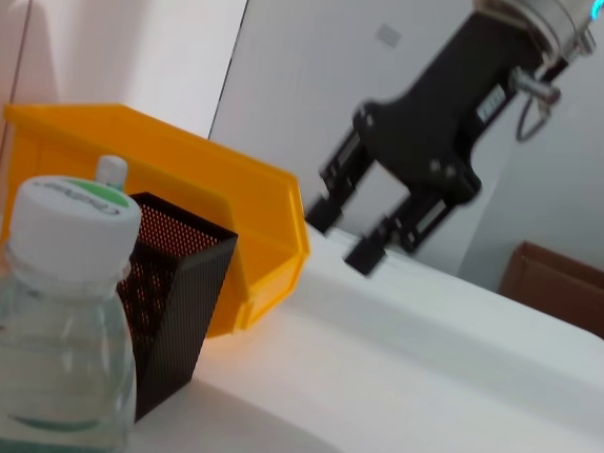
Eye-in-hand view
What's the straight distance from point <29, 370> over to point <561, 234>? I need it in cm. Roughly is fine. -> 285
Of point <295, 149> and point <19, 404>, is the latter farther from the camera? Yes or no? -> no
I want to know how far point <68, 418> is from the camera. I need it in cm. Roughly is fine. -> 17
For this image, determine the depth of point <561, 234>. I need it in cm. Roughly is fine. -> 276
